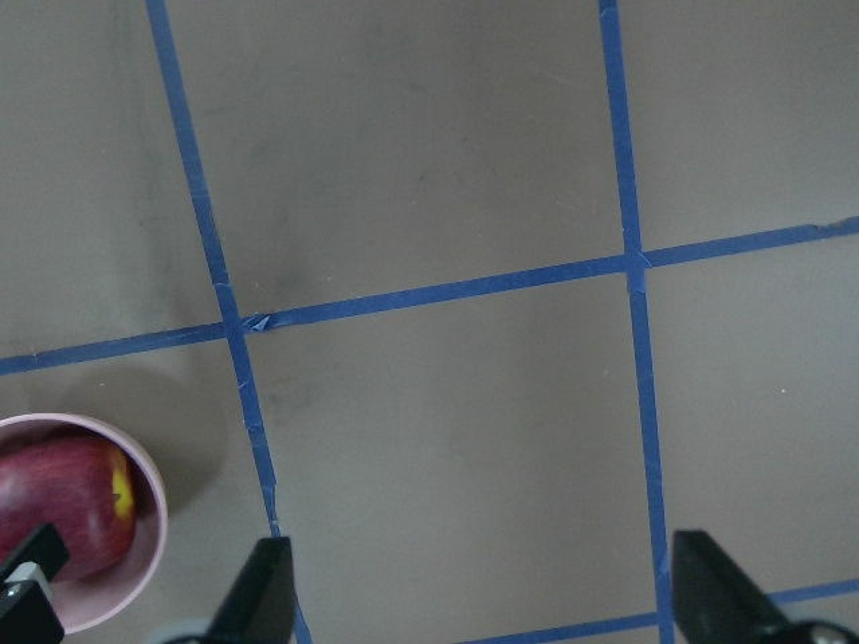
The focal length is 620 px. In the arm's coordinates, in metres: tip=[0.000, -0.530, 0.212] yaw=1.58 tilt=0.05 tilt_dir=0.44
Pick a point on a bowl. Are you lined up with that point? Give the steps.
Bowl: pixel (90, 600)
Going straight down, the gripper lands at: (448, 372)
Error right in the image ~ -0.204 m
Error up in the image ~ -0.118 m
Image right, in the arm's axes = (cos(yaw), sin(yaw)) = (cos(1.58), sin(1.58)) = (-0.009, 1.000)
Image up, in the arm's axes = (-sin(yaw), cos(yaw)) = (-1.000, -0.009)
Move = error right * image right + error up * image up = -0.204 * (-0.009, 1.000) + (-0.118) * (-1.000, -0.009) = (0.120, -0.203) m
Target = tip + move = (0.000, -0.530) + (0.120, -0.203) = (0.120, -0.733) m
Distance to move = sqrt(0.120**2 + (-0.203)**2) = 0.236 m
Lined up (within 0.02 m)? 0.236 >= 0.02, so no
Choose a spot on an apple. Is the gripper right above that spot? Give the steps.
Apple: pixel (70, 482)
Going straight down, the gripper lands at: (448, 372)
Error right in the image ~ -0.200 m
Error up in the image ~ -0.044 m
Image right, in the arm's axes = (cos(yaw), sin(yaw)) = (cos(1.58), sin(1.58)) = (-0.009, 1.000)
Image up, in the arm's axes = (-sin(yaw), cos(yaw)) = (-1.000, -0.009)
Move = error right * image right + error up * image up = -0.200 * (-0.009, 1.000) + (-0.044) * (-1.000, -0.009) = (0.046, -0.200) m
Target = tip + move = (0.000, -0.530) + (0.046, -0.200) = (0.046, -0.730) m
Distance to move = sqrt(0.046**2 + (-0.200)**2) = 0.205 m
Lined up (within 0.02 m)? 0.205 >= 0.02, so no
